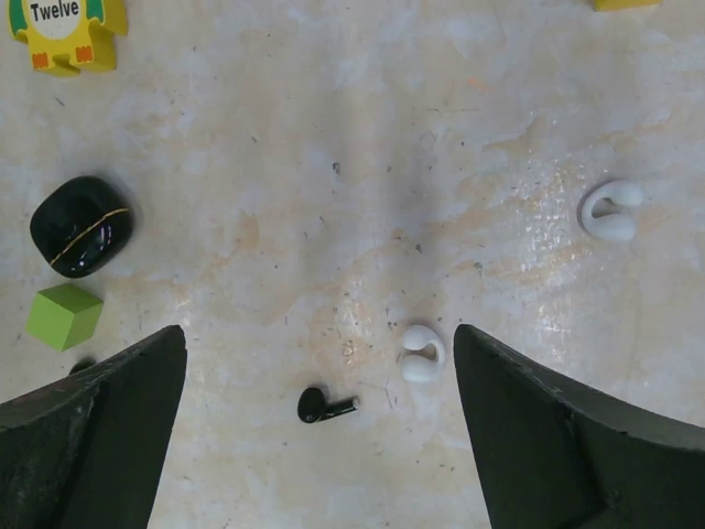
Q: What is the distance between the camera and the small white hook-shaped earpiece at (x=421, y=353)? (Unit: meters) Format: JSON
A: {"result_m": 0.244}
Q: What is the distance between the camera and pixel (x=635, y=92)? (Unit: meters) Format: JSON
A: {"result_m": 0.212}
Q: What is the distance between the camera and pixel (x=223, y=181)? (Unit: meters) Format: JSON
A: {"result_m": 0.245}
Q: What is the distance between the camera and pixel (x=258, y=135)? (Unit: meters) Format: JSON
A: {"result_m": 0.239}
